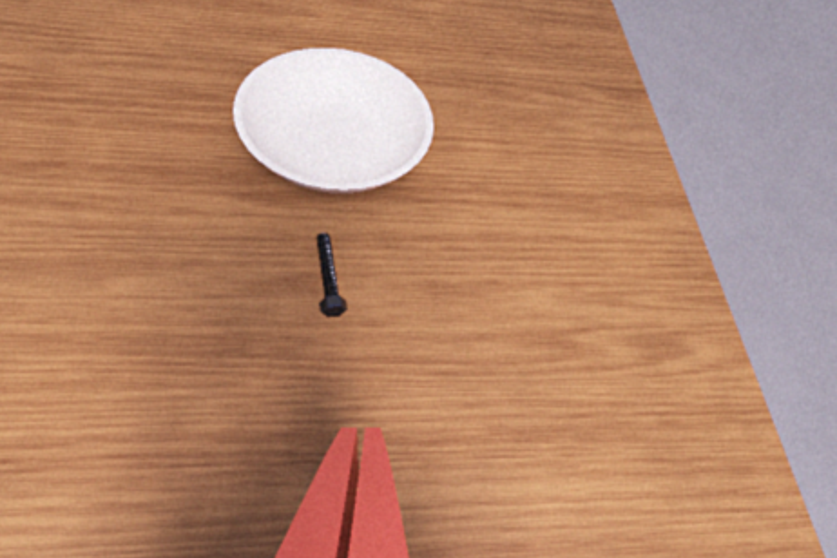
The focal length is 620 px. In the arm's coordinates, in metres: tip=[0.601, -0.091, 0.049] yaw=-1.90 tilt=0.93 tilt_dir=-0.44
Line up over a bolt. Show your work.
Bolt: at (328, 279)
Spot straight below the gripper: (342, 521)
Error right in the image ≈ -0.010 m
Error up in the image ≈ 0.092 m
Image right, in the arm's axes = (cos(yaw), sin(yaw)) = (cos(-1.90), sin(-1.90)) = (-0.323, -0.946)
Image up, in the arm's axes = (-sin(yaw), cos(yaw)) = (0.946, -0.323)
Move = error right × image right + error up × image up = -0.010 × (-0.323, -0.946) + 0.092 × (0.946, -0.323) = (0.090, -0.020) m
Target = tip + move = (0.601, -0.091) + (0.090, -0.020) = (0.691, -0.111) m
Length of the move = √(0.090² + (-0.020)²) = 0.092 m
Lined up to begin with (within 0.02 m)? 0.092 ≥ 0.02, so no
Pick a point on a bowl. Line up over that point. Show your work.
Bowl: at (334, 120)
Spot straight below the gripper: (342, 521)
Error right in the image ≈ -0.012 m
Error up in the image ≈ 0.184 m
Image right, in the arm's axes = (cos(yaw), sin(yaw)) = (cos(-1.90), sin(-1.90)) = (-0.323, -0.946)
Image up, in the arm's axes = (-sin(yaw), cos(yaw)) = (0.946, -0.323)
Move = error right × image right + error up × image up = -0.012 × (-0.323, -0.946) + 0.184 × (0.946, -0.323) = (0.178, -0.048) m
Target = tip + move = (0.601, -0.091) + (0.178, -0.048) = (0.779, -0.139) m
Length of the move = √(0.178² + (-0.048)²) = 0.184 m
Lined up to begin with (within 0.02 m)? 0.184 ≥ 0.02, so no
